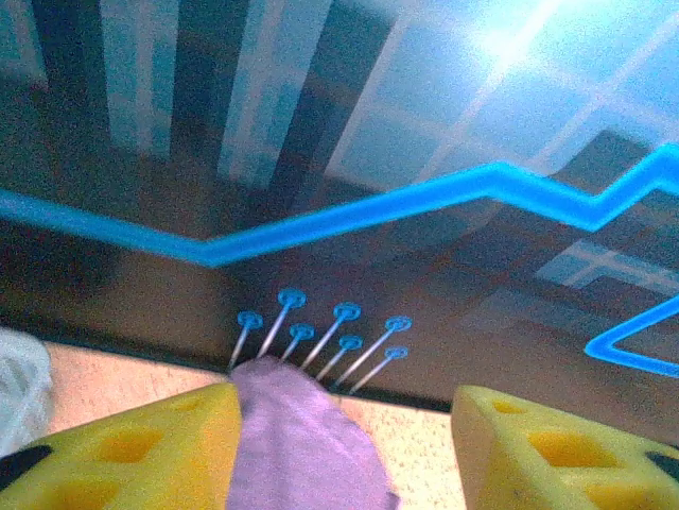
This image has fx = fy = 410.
1. For the spot at x=251, y=410 and the spot at x=55, y=21, how much farther from the camera is the first? (in centimetres)
16.1 centimeters.
2. Need depth of the spot at x=542, y=378 from the camera. (in centimetres)
33.4 centimeters.
3. Where along the depth axis is the shirt at pixel x=296, y=445, counting from the camera? (in centimetres)
29.0 centimeters.
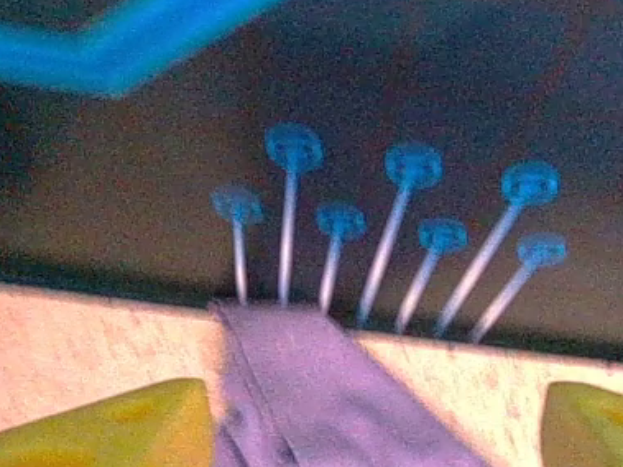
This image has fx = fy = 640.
4. For the t-shirt at pixel x=334, y=443 and the spot at x=556, y=272, how much farther from the camera is the first? (in centimetres)
3.6 centimeters.
5. Need depth of the spot at x=262, y=13 from the camera. (in centimetres)
14.8 centimeters.
6. Where along the depth axis is the spot at x=40, y=402, counting from the camera? (in centimetres)
27.6 centimeters.
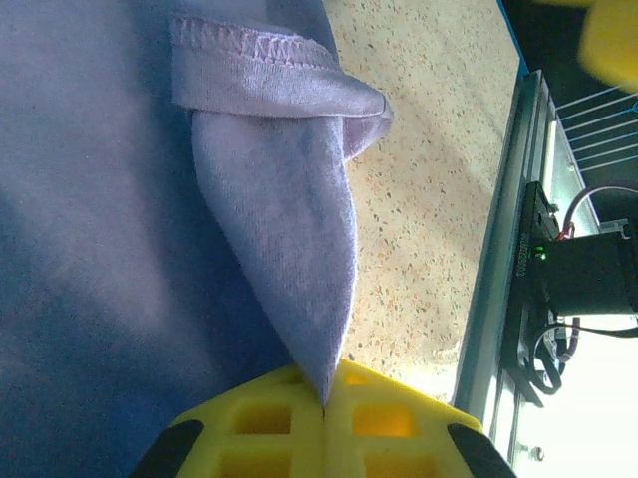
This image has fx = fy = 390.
7. Need depth of the stitched hem at pixel x=260, y=54 from the camera. (in centimetres)
9.3 centimeters.
8. Where along the depth axis is the spot at x=86, y=305, counting from the camera? (in centimetres)
9.1 centimeters.
